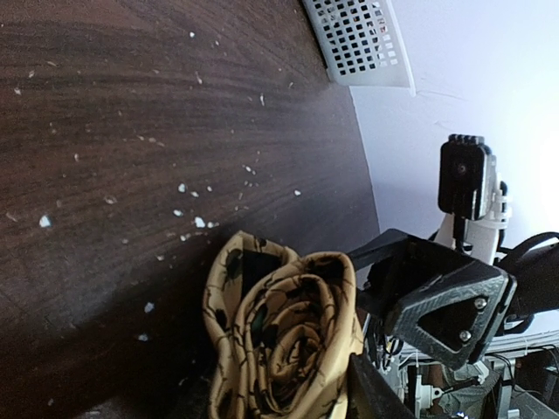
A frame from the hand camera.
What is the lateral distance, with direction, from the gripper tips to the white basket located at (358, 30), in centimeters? 7.9 cm right.
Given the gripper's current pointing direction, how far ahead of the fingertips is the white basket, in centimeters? Roughly 30.4 cm.
